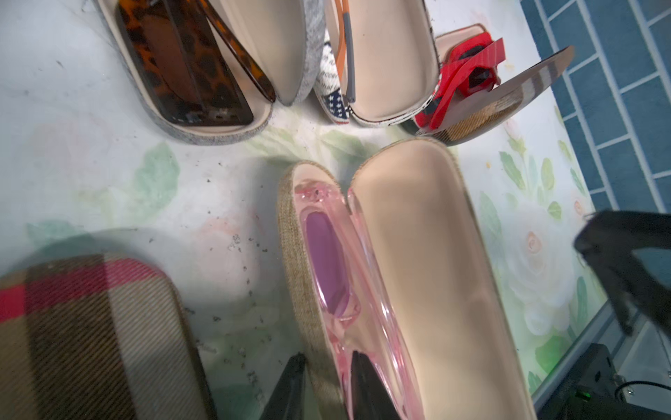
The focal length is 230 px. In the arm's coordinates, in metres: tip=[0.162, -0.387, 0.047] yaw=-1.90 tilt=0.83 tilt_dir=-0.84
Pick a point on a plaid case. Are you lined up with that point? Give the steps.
Plaid case: pixel (99, 355)
Where the gripper would land if lowered straight down: (297, 338)
Gap right in the picture ≈ -0.074 m
Gap up in the picture ≈ 0.007 m, ignoring height (the point only appears below the landing spot because of the viewpoint)
Picture right, in the arm's axes = (cos(yaw), sin(yaw)) = (cos(-1.90), sin(-1.90)) = (-0.323, -0.946)
Picture up, in the arm's axes = (-sin(yaw), cos(yaw)) = (0.946, -0.323)
Move = gap right × picture right + gap up × picture up = -0.074 × (-0.323, -0.946) + 0.007 × (0.946, -0.323) = (0.031, 0.068) m
New position = tip + move = (0.162, -0.387) + (0.031, 0.068) = (0.193, -0.319) m
Length of the move = √(0.031² + 0.068²) = 0.075 m
Lined up (within 0.02 m)? 0.075 ≥ 0.02, so no
